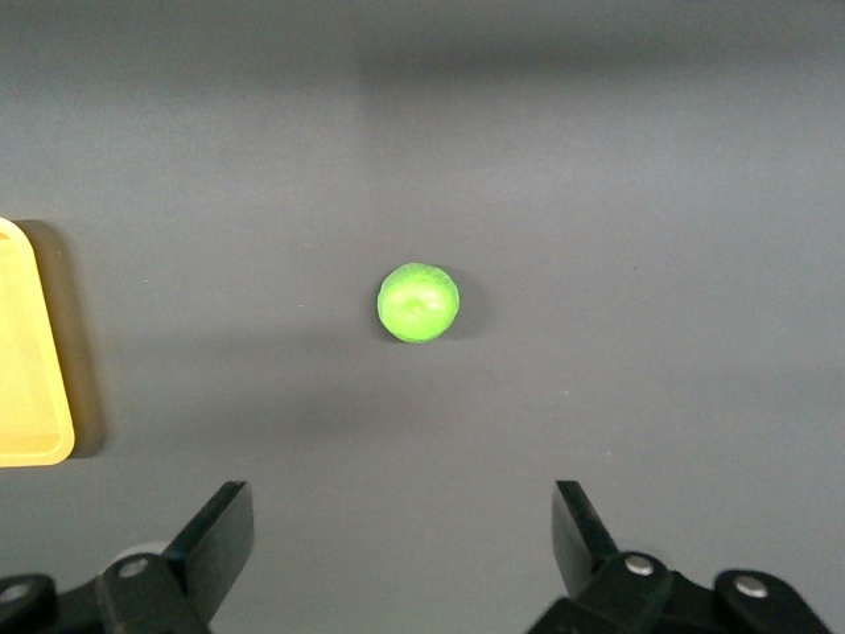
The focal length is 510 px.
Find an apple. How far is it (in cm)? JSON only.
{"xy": [419, 303], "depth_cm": 44.8}
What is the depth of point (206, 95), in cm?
47.8
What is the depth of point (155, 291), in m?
0.522
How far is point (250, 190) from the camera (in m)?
0.497
